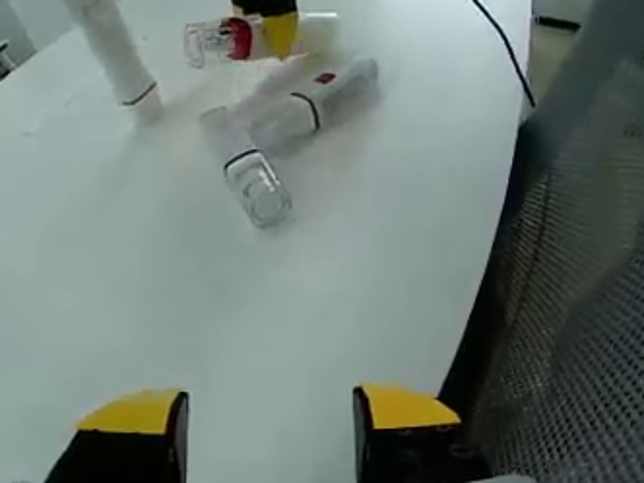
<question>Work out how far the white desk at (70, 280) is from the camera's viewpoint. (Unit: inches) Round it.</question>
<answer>About 10 in from the camera.</answer>
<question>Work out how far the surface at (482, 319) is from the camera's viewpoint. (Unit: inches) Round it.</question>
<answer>About 8 in from the camera.</answer>
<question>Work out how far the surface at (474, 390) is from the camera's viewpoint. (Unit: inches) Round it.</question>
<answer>About 7 in from the camera.</answer>
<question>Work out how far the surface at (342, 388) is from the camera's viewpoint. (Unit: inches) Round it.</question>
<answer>About 7 in from the camera.</answer>
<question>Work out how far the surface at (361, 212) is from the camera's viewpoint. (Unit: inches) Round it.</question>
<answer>About 10 in from the camera.</answer>
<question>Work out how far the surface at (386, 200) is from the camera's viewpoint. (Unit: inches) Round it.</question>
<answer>About 10 in from the camera.</answer>
